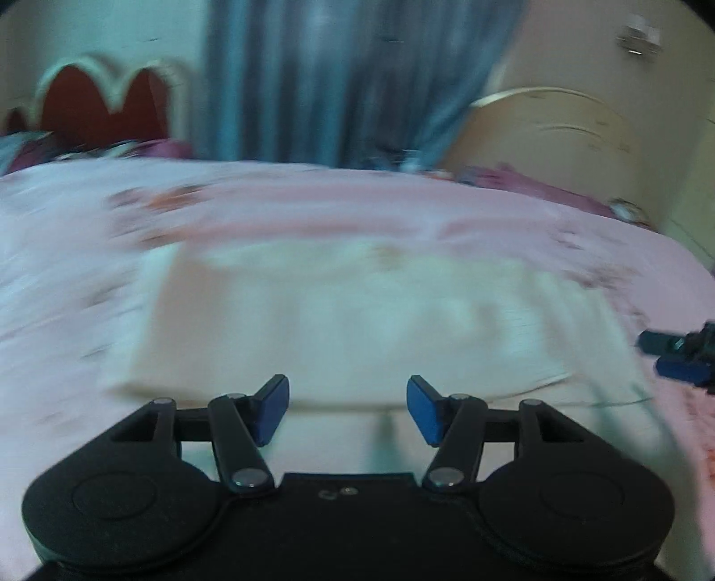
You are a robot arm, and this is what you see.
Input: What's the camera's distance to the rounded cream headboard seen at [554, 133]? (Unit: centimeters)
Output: 136.6 cm
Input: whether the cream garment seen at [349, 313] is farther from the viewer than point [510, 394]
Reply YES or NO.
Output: YES
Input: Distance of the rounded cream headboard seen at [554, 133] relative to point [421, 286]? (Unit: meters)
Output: 1.741 m
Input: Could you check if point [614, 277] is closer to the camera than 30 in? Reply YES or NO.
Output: YES
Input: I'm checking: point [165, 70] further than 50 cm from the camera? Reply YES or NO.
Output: YES
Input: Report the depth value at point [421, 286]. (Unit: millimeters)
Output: 292 mm
